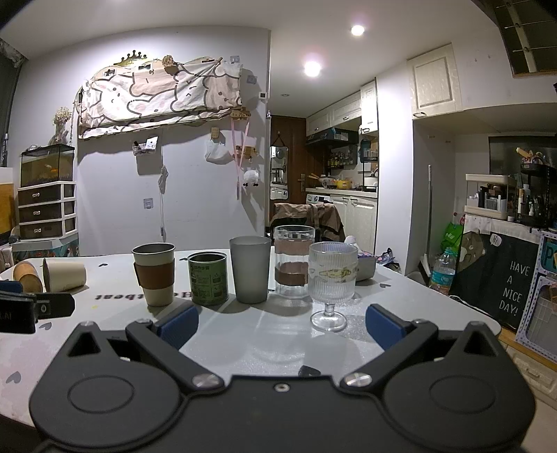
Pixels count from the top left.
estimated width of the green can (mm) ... 68
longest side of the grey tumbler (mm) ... 124
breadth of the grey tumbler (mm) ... 64
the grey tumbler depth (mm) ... 431
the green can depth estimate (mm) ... 429
